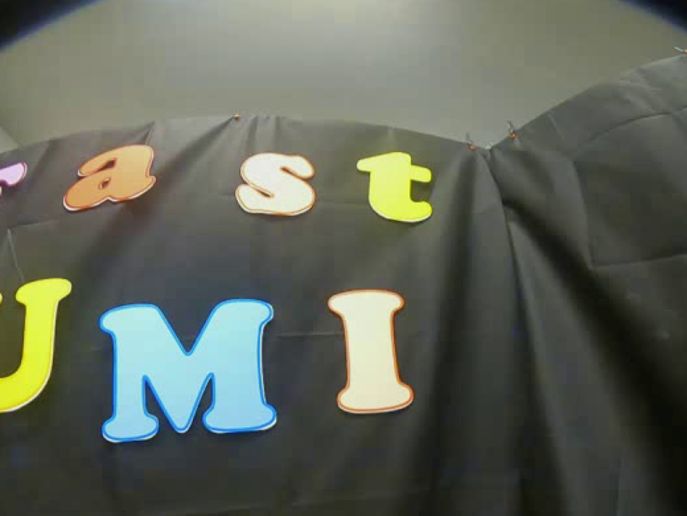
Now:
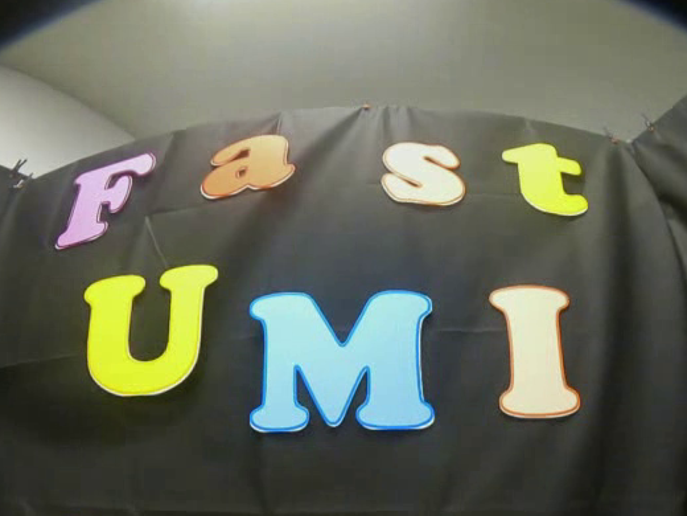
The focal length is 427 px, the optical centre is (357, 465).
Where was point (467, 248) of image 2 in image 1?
[310, 255]
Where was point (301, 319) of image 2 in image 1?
[149, 330]
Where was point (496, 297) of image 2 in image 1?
[334, 301]
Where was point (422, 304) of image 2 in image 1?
[263, 312]
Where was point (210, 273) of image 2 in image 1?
[64, 286]
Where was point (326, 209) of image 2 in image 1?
[180, 221]
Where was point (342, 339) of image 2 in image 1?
[188, 348]
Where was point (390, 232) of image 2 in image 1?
[238, 242]
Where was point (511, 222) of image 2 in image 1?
[355, 230]
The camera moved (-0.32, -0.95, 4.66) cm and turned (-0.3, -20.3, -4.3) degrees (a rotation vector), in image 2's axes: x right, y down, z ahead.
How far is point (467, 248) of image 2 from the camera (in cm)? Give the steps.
Match in image 1: (310, 255)
Lens distortion: too large to triangulate
Depth by eye ≈ 73.8 cm
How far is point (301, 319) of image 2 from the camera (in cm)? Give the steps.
Match in image 1: (149, 330)
Lens distortion: too large to triangulate
Depth by eye ≈ 76.4 cm
